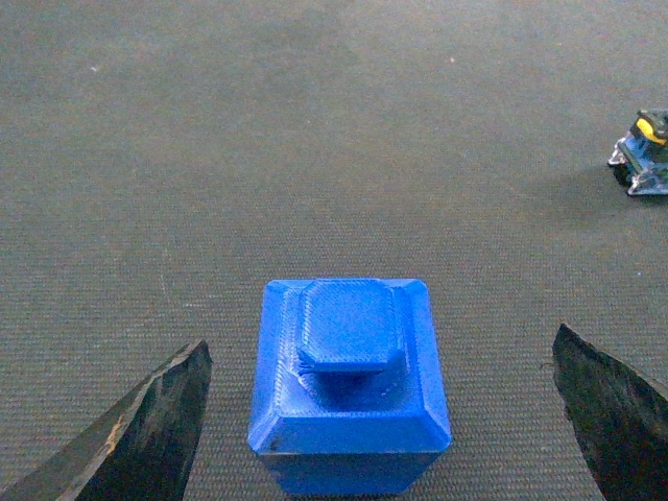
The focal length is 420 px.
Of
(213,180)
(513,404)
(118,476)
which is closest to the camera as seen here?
(118,476)

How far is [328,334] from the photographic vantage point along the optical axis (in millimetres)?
87

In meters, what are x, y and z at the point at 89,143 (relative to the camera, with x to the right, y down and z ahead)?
(-0.165, -0.076, 0.273)

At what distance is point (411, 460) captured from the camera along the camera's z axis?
9.8cm

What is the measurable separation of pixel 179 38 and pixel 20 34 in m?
0.137

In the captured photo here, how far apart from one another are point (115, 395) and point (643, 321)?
0.762ft

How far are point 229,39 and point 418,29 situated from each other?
17.0cm

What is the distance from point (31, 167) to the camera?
0.257 m

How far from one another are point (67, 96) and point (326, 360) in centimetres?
33.1

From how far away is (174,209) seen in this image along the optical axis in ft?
0.770

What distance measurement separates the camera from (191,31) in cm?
37.7

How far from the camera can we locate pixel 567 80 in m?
0.327

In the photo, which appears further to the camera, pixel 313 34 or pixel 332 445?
pixel 313 34

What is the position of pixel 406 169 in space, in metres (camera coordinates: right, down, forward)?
(0.039, -0.056, 0.257)

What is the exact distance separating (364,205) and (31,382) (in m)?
0.175

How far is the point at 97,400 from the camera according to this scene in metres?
0.168

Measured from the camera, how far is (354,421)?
9.1 cm

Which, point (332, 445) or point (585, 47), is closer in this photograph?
point (332, 445)

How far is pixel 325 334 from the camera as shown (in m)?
0.087

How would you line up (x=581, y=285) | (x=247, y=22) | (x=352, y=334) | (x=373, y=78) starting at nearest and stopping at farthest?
(x=352, y=334) < (x=581, y=285) < (x=373, y=78) < (x=247, y=22)

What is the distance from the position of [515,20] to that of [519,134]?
19.5cm

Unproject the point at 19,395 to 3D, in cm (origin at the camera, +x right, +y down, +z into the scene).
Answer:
(-13.1, 5.4, 17.0)

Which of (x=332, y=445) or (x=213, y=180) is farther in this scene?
(x=213, y=180)
